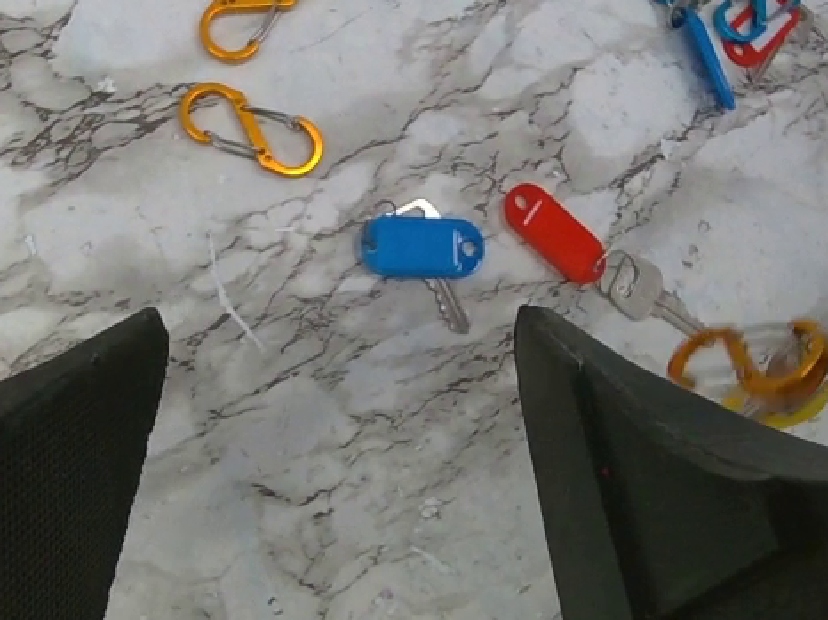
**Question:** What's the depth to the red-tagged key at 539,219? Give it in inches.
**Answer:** 11 in

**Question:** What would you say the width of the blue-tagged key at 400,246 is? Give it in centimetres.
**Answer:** 2 cm

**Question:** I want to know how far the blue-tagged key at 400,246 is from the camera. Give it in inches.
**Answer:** 10 in

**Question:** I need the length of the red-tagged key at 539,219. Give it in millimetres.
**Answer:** 49 mm

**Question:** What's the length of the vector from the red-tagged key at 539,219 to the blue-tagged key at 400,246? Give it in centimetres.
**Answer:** 6 cm

